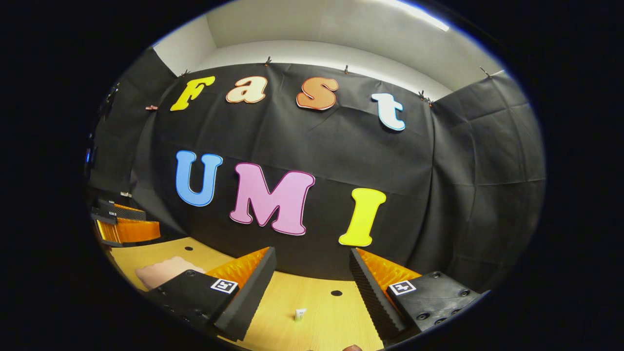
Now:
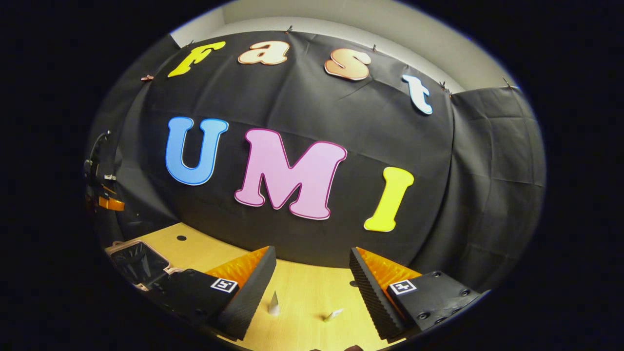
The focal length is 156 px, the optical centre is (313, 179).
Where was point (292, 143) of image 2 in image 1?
[270, 173]
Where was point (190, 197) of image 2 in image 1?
[196, 216]
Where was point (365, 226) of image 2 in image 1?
[340, 241]
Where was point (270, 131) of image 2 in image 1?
[253, 164]
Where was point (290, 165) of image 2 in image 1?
[269, 191]
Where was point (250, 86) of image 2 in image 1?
[237, 125]
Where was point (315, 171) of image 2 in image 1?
[289, 196]
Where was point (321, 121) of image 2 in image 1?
[294, 152]
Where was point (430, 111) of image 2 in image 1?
[402, 127]
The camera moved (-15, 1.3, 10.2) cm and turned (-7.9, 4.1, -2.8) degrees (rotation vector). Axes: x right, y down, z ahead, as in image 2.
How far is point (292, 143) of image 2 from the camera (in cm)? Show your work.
Match in image 1: (270, 173)
Lens distortion: too large to triangulate
Estimated depth ≈ 51.2 cm
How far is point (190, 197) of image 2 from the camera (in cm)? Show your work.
Match in image 1: (196, 216)
Lens distortion: too large to triangulate
Estimated depth ≈ 51.7 cm
